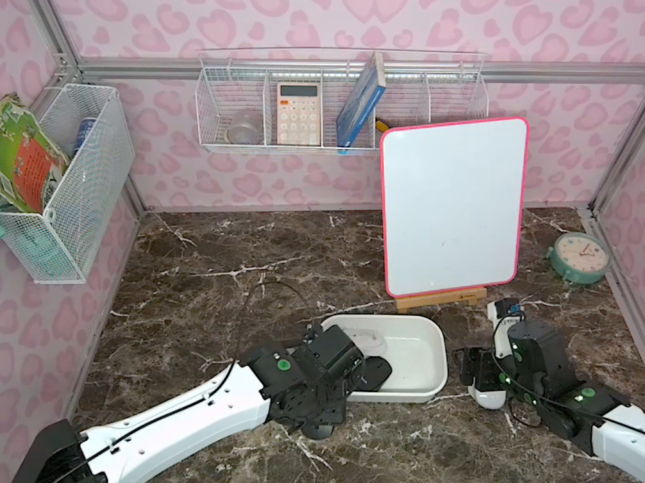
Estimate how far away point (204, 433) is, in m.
0.482
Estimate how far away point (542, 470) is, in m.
0.829
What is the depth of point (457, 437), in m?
0.866
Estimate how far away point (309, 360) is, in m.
0.613
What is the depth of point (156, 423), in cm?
46.5
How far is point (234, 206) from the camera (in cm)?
127.4
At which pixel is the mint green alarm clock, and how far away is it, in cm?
(577, 258), 109.0 cm
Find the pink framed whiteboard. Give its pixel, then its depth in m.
(453, 193), 0.906 m
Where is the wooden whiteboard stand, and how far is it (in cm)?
(459, 296), 99.8 cm
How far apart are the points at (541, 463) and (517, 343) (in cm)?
32.5
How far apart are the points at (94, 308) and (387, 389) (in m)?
0.681
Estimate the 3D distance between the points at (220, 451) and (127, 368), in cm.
26.7
